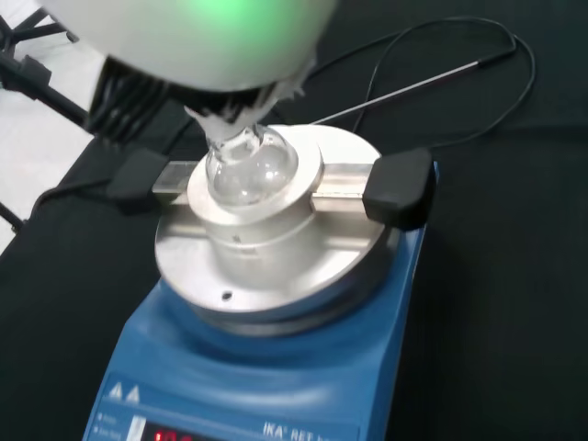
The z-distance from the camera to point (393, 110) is 51 centimetres.
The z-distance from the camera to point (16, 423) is 40 centimetres.
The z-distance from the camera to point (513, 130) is 45 centimetres.
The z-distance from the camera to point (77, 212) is 56 centimetres.
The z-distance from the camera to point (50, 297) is 48 centimetres.
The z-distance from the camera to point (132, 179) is 35 centimetres.
